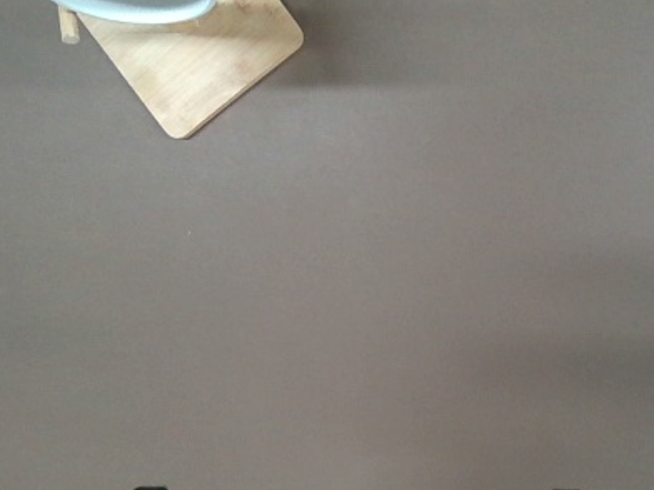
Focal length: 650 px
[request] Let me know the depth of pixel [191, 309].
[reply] 66.4 cm from the camera.
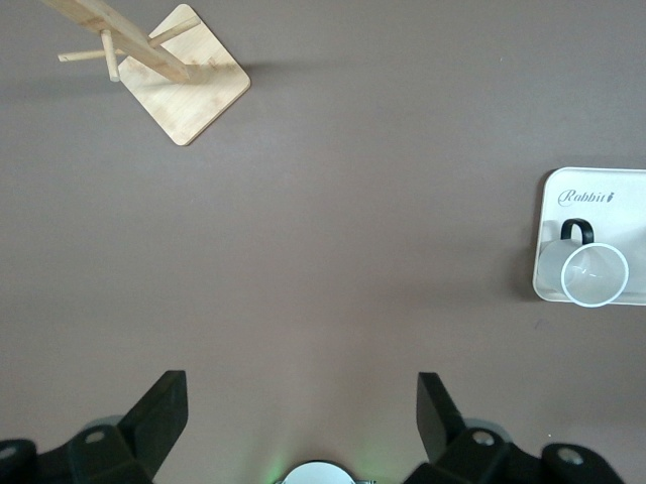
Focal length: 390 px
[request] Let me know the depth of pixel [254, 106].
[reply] 63.0 cm from the camera.
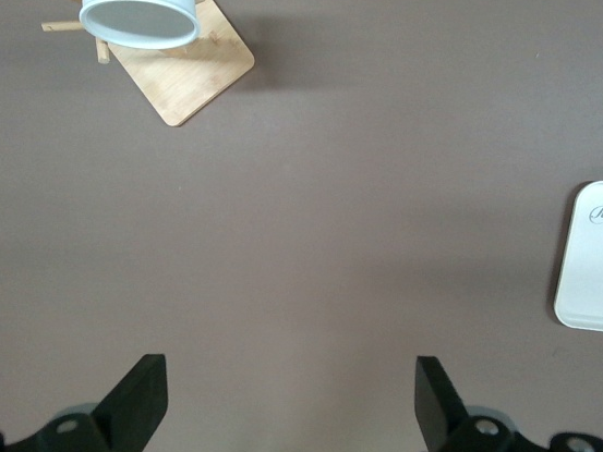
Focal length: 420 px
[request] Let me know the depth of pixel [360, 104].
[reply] 59.8 cm from the camera.
